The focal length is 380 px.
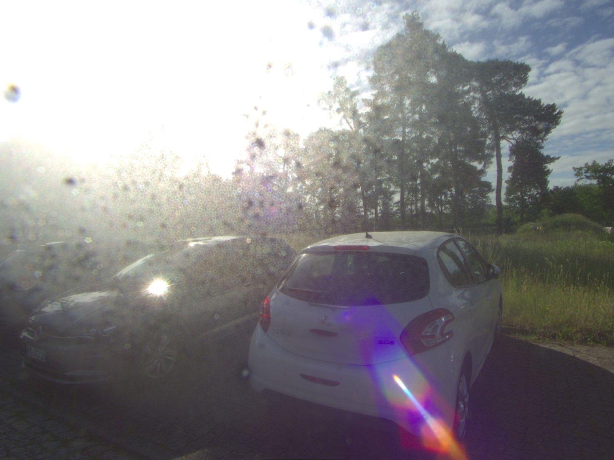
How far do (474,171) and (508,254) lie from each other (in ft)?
140

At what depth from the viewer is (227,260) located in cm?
662

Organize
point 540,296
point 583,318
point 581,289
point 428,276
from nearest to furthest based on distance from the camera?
point 428,276 → point 583,318 → point 540,296 → point 581,289

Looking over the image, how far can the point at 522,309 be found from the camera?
5.81 m

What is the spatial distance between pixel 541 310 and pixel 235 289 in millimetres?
4560

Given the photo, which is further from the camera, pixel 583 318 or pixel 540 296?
pixel 540 296

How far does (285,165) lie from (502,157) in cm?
2923

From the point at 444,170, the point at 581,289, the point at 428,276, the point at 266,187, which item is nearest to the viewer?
the point at 428,276

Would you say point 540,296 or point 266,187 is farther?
point 266,187

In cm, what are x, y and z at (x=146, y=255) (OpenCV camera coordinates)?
(-224, 35, 522)

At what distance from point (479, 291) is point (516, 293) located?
125 inches

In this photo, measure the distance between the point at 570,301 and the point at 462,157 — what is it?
51377mm

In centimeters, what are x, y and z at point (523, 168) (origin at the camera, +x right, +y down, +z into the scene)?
(2267, -624, 3992)

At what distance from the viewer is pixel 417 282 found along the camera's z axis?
262 centimetres

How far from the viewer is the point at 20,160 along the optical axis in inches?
629

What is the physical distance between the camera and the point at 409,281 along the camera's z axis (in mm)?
2599

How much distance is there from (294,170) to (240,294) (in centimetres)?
5104

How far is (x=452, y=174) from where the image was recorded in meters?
53.1

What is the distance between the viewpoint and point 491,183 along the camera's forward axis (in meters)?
49.3

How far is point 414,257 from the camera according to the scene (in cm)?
278

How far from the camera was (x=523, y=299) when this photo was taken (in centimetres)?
607

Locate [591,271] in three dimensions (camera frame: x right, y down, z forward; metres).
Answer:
(6.13, 0.87, 8.20)
